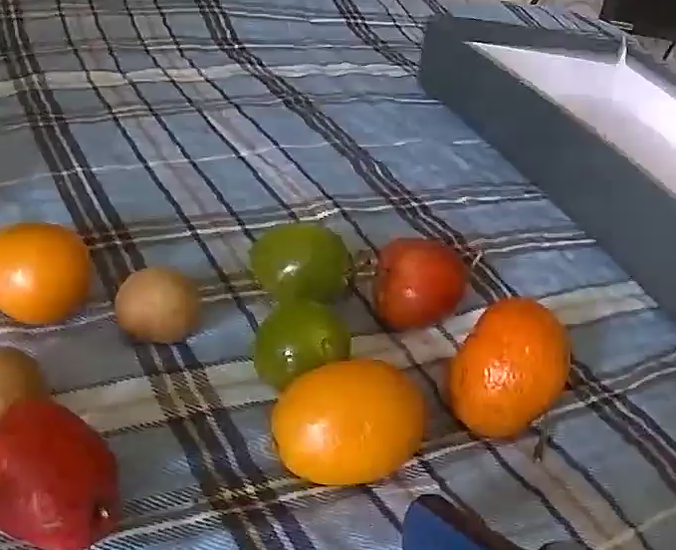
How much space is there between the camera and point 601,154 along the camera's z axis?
301mm

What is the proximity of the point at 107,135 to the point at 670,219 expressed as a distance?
23.8 centimetres

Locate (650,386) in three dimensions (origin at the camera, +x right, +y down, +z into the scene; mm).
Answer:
(111, 36, 243)

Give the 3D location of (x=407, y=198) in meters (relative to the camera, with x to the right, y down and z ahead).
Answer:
(0.030, -0.032, 0.313)

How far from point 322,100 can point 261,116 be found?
0.144 ft

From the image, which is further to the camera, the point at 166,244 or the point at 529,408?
the point at 166,244

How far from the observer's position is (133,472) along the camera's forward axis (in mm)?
177

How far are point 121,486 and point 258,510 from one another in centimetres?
3.4

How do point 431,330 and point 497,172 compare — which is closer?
point 431,330

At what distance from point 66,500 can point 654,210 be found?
23.9 cm

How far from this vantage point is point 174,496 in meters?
0.173

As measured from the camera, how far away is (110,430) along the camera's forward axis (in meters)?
0.185

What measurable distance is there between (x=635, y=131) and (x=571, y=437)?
11.56 inches

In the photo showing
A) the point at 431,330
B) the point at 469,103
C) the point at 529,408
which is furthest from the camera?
the point at 469,103

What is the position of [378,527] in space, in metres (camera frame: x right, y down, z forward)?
(0.012, 0.060, 0.174)

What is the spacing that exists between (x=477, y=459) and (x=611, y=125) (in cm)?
30.9

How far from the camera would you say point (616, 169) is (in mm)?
293

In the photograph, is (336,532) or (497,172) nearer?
(336,532)

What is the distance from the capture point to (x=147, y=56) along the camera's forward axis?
38.9cm

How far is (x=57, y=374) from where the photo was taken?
7.74 inches

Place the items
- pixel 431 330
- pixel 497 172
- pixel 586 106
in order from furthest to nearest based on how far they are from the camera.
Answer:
pixel 586 106, pixel 497 172, pixel 431 330

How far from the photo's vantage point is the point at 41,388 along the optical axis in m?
0.175

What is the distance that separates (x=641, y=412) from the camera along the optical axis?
22.9 centimetres
